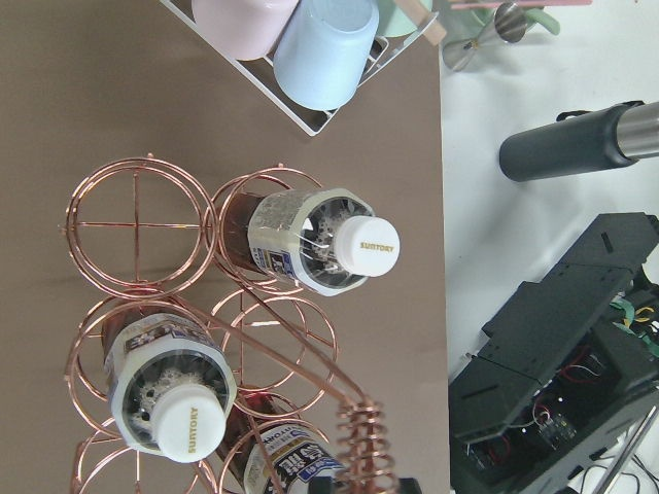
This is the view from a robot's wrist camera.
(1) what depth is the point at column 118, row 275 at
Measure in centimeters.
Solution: 44.9
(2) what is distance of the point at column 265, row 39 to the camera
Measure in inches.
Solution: 14.7
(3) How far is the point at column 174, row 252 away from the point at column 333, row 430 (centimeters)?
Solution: 25.5
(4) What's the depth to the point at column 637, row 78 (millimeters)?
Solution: 771
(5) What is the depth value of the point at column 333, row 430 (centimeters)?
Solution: 52.2
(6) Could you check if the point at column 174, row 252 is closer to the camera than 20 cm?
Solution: nope
